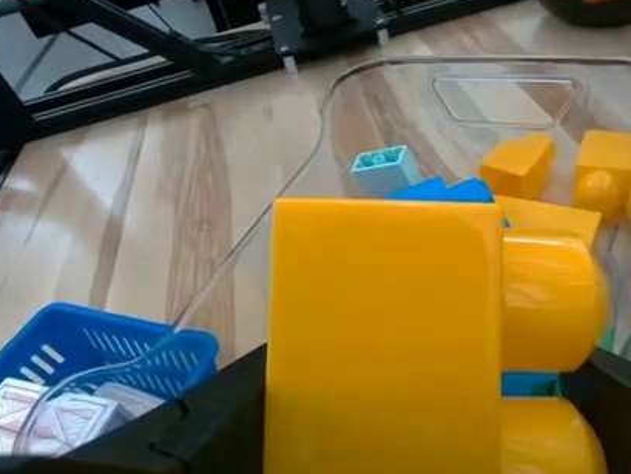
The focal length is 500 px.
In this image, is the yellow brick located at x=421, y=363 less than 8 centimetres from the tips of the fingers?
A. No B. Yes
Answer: B
